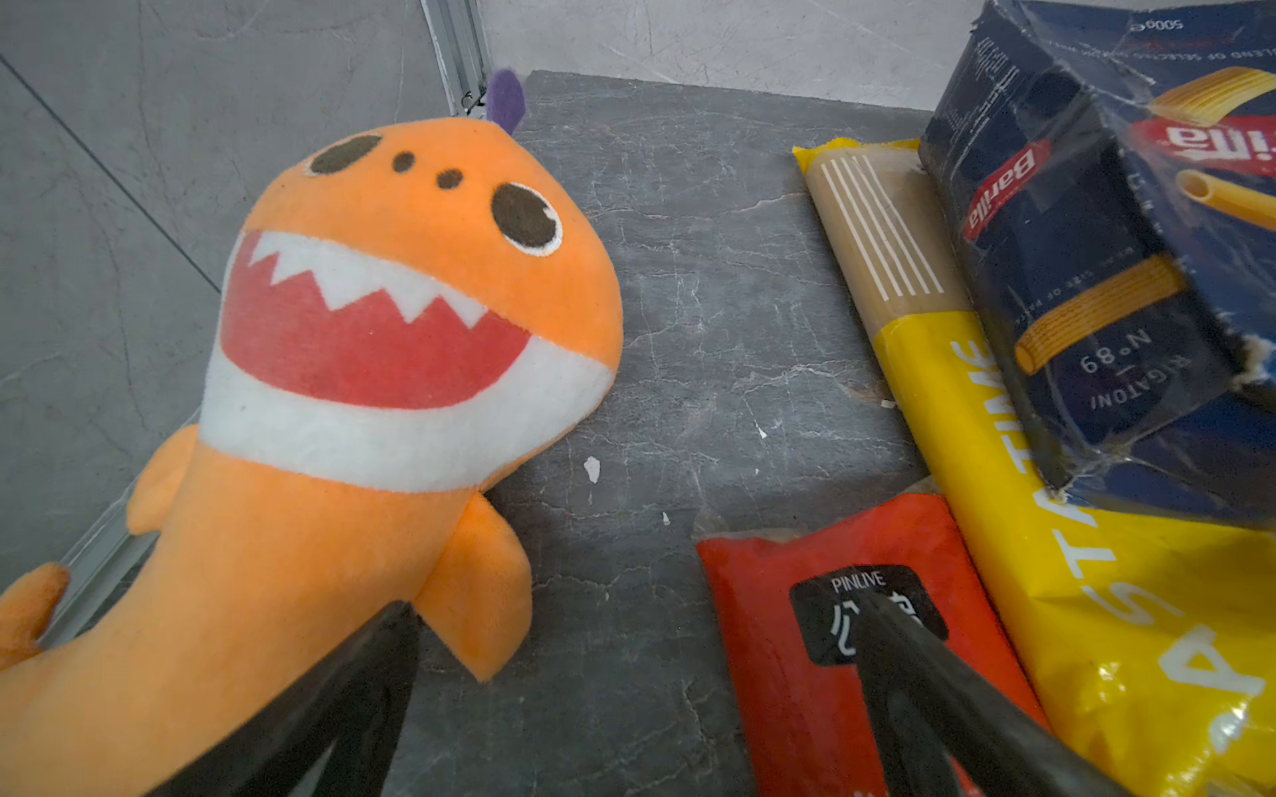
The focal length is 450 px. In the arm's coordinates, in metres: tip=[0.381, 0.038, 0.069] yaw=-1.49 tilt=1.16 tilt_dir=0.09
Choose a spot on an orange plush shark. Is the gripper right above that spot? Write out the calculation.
Orange plush shark: at (419, 347)
Going straight down, the gripper lands at: (637, 679)
Offset right in the picture ≈ -0.052 m
Offset up in the picture ≈ 0.054 m
Picture right, in the arm's axes = (cos(yaw), sin(yaw)) = (cos(-1.49), sin(-1.49)) = (0.081, -0.997)
Picture up, in the arm's axes = (-sin(yaw), cos(yaw)) = (0.997, 0.081)
Move = offset right × picture right + offset up × picture up = -0.052 × (0.081, -0.997) + 0.054 × (0.997, 0.081) = (0.050, 0.056) m
Target = tip + move = (0.381, 0.038) + (0.050, 0.056) = (0.431, 0.094) m
Length of the move = √(0.050² + 0.056²) = 0.075 m
Lined up (within 0.02 m)? 0.075 ≥ 0.02, so no
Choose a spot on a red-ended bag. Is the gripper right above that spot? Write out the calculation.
Red-ended bag: at (786, 588)
Going straight down, the gripper lands at: (637, 679)
Offset right in the picture ≈ 0.044 m
Offset up in the picture ≈ 0.018 m
Picture right, in the arm's axes = (cos(yaw), sin(yaw)) = (cos(-1.49), sin(-1.49)) = (0.081, -0.997)
Picture up, in the arm's axes = (-sin(yaw), cos(yaw)) = (0.997, 0.081)
Move = offset right × picture right + offset up × picture up = 0.044 × (0.081, -0.997) + 0.018 × (0.997, 0.081) = (0.022, -0.042) m
Target = tip + move = (0.381, 0.038) + (0.022, -0.042) = (0.403, -0.004) m
Length of the move = √(0.022² + (-0.042)²) = 0.047 m
Lined up (within 0.02 m)? 0.047 ≥ 0.02, so no
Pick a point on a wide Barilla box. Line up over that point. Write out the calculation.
Wide Barilla box: at (1100, 137)
Going straight down, the gripper lands at: (637, 679)
Offset right in the picture ≈ 0.140 m
Offset up in the picture ≈ 0.113 m
Picture right, in the arm's axes = (cos(yaw), sin(yaw)) = (cos(-1.49), sin(-1.49)) = (0.081, -0.997)
Picture up, in the arm's axes = (-sin(yaw), cos(yaw)) = (0.997, 0.081)
Move = offset right × picture right + offset up × picture up = 0.140 × (0.081, -0.997) + 0.113 × (0.997, 0.081) = (0.124, -0.130) m
Target = tip + move = (0.381, 0.038) + (0.124, -0.130) = (0.505, -0.092) m
Length of the move = √(0.124² + (-0.130)²) = 0.180 m
Lined up already (within 0.02 m)? 0.180 ≥ 0.02, so no
